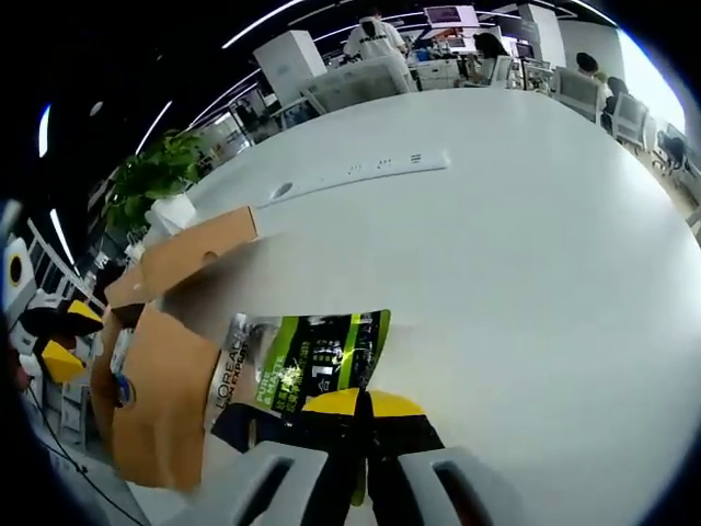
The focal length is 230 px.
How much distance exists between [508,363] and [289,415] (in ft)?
0.447

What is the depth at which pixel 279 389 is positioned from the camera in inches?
5.48

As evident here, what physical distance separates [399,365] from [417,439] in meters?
0.066

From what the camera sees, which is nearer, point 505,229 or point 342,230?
point 505,229

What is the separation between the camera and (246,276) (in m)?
0.239

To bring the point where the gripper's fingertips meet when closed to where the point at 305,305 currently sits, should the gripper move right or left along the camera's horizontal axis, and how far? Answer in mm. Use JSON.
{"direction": "left", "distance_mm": 57}

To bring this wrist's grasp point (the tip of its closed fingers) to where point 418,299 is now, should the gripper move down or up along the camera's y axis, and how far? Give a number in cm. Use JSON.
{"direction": "up", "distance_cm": 4.3}

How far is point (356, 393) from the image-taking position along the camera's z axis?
0.326 feet

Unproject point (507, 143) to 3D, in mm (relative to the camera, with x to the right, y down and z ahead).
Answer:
(207, -197, 234)

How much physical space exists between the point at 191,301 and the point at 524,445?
0.380 m

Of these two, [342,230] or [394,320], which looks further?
[342,230]

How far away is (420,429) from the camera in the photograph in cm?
7.2

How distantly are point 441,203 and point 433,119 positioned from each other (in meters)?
0.288

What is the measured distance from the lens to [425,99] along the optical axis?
478 mm

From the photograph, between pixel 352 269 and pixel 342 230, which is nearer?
pixel 352 269

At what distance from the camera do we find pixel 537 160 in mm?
196

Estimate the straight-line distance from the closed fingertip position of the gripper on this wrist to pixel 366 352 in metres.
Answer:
0.017

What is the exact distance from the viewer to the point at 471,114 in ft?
1.076

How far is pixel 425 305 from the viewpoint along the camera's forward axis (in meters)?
0.149

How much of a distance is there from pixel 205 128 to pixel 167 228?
6376 mm

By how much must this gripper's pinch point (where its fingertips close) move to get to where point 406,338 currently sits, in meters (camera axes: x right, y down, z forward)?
(0.017, -0.020, 0.013)

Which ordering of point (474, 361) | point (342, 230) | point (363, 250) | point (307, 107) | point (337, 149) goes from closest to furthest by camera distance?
1. point (474, 361)
2. point (363, 250)
3. point (342, 230)
4. point (337, 149)
5. point (307, 107)

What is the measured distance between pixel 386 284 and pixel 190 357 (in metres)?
0.175

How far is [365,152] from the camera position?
325 mm

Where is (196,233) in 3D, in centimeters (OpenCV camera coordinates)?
(-14.5, -4.3, 16.3)

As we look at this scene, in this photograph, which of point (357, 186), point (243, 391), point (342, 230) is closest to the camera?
point (243, 391)

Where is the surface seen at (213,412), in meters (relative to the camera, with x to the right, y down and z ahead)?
(-0.129, 0.113, 0.146)
